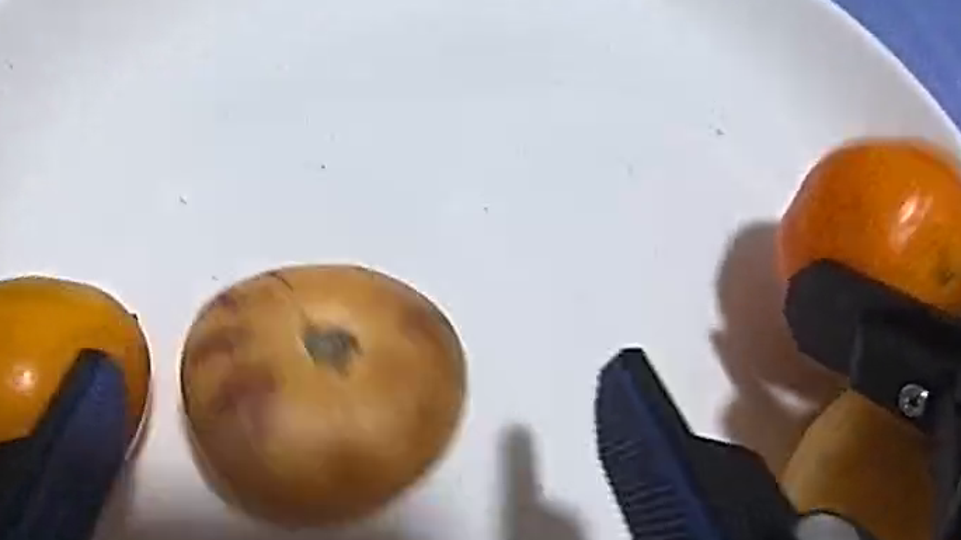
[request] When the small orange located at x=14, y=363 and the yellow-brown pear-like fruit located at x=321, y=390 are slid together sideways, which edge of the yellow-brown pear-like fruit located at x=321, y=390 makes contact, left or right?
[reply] Left
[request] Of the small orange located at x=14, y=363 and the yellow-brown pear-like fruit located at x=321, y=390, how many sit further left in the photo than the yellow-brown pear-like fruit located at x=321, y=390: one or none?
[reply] One
